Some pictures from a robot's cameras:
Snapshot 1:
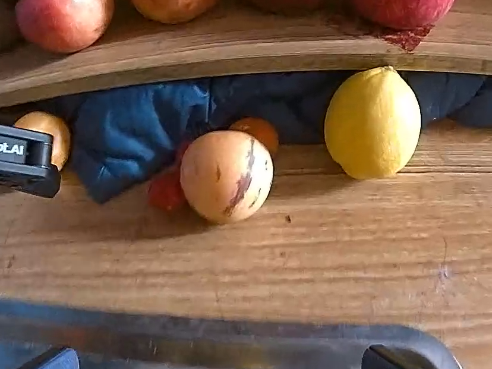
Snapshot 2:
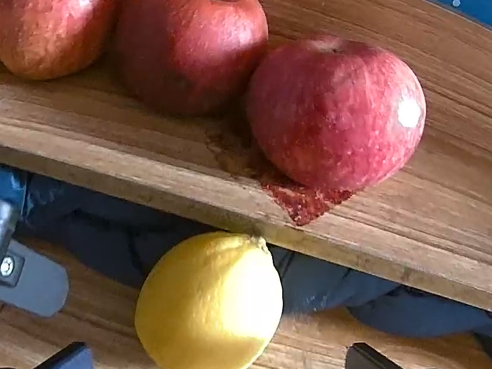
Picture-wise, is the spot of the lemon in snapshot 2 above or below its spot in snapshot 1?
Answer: Below.
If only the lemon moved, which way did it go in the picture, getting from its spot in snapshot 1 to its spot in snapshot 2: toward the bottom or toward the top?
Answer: Toward the bottom.
